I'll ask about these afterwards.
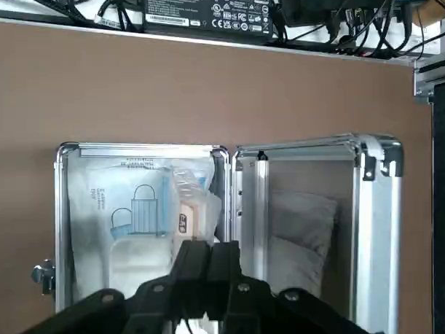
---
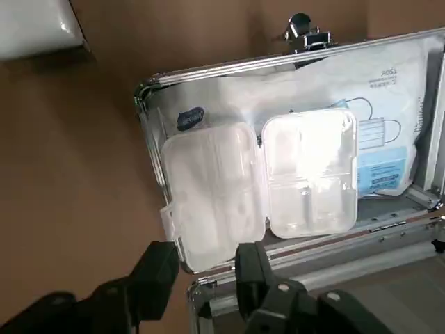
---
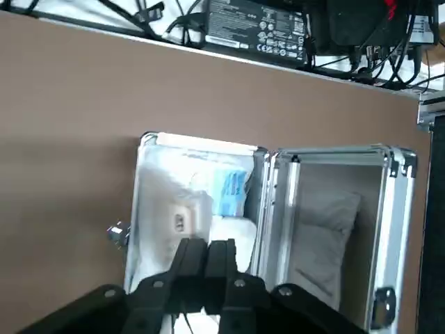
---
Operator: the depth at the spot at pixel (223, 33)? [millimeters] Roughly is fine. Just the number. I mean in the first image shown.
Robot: 392
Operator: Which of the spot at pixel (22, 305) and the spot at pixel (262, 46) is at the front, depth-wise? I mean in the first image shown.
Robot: spot at pixel (22, 305)
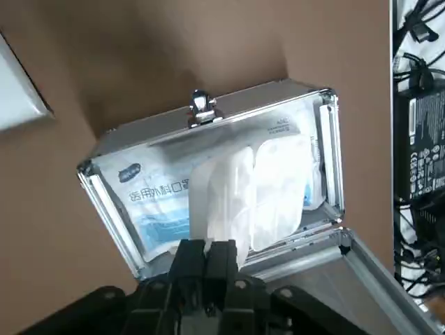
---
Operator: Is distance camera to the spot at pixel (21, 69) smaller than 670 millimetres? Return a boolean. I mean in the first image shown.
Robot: True
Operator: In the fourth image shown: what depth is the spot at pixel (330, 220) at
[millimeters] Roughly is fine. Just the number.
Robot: 314
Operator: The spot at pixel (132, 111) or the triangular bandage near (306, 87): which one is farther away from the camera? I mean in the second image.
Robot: spot at pixel (132, 111)
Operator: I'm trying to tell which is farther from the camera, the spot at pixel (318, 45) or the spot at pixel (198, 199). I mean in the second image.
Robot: spot at pixel (198, 199)
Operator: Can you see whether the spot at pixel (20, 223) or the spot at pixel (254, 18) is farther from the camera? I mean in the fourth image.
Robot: spot at pixel (20, 223)
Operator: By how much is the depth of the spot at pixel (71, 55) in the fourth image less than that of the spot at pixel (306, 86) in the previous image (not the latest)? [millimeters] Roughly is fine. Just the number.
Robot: 192
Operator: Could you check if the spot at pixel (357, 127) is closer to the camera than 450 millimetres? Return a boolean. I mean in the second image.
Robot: True
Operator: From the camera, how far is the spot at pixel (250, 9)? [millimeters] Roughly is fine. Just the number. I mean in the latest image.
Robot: 317
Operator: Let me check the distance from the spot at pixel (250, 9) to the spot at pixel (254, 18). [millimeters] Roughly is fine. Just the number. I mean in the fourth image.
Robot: 9
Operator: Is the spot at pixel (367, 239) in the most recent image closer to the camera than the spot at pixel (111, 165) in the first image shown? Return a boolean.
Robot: False
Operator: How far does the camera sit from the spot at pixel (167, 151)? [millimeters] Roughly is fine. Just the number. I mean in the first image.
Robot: 278
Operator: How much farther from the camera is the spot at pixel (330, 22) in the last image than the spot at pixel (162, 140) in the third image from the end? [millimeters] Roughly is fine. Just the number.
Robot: 141
